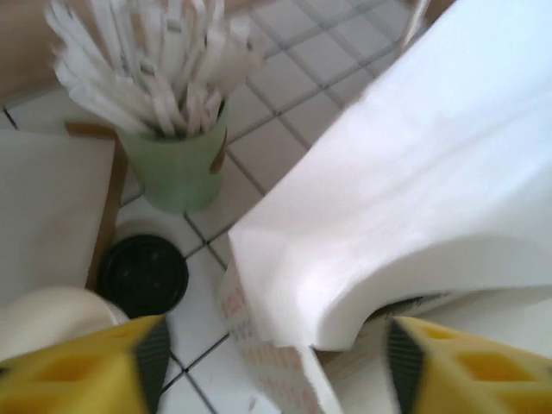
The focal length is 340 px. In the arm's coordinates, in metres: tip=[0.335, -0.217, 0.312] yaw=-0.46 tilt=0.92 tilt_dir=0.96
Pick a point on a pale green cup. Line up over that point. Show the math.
Pale green cup: pixel (177, 172)
Going straight down, the gripper lands at: (222, 359)
Offset right in the picture ≈ -0.059 m
Offset up in the picture ≈ 0.162 m
Picture right, in the arm's axes = (cos(yaw), sin(yaw)) = (cos(-0.46), sin(-0.46)) = (0.896, -0.444)
Picture up, in the arm's axes = (-sin(yaw), cos(yaw)) = (0.444, 0.896)
Move = offset right × picture right + offset up × picture up = -0.059 × (0.896, -0.444) + 0.162 × (0.444, 0.896) = (0.019, 0.171) m
New position = tip + move = (0.335, -0.217) + (0.019, 0.171) = (0.354, -0.046) m
Distance to move = √(0.019² + 0.171²) = 0.172 m
Already lined up (within 0.02 m)? 0.172 ≥ 0.02, so no
